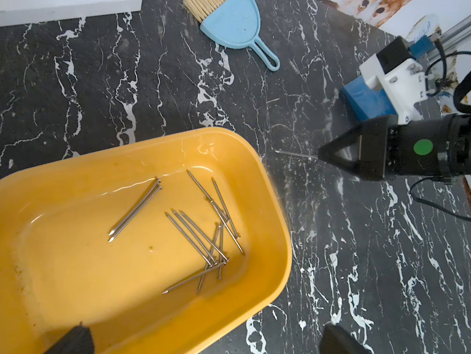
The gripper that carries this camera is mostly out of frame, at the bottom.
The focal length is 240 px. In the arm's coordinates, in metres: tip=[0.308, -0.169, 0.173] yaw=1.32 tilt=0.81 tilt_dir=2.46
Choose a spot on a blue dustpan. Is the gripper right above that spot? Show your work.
Blue dustpan: pixel (231, 24)
Spot straight below the gripper: (143, 296)
Gap right in the picture ~ 0.104 m
Gap up in the picture ~ 0.345 m
Picture right, in the arm's axes = (cos(yaw), sin(yaw)) = (cos(1.32), sin(1.32)) = (0.248, 0.969)
Picture up, in the arm's axes = (-sin(yaw), cos(yaw)) = (-0.969, 0.248)
Move = gap right * picture right + gap up * picture up = 0.104 * (0.248, 0.969) + 0.345 * (-0.969, 0.248) = (-0.309, 0.186) m
New position = tip + move = (0.308, -0.169) + (-0.309, 0.186) = (-0.001, 0.017) m
Distance to move = sqrt((-0.309)**2 + 0.186**2) = 0.361 m
Lined up (within 0.02 m)? 0.361 >= 0.02, so no
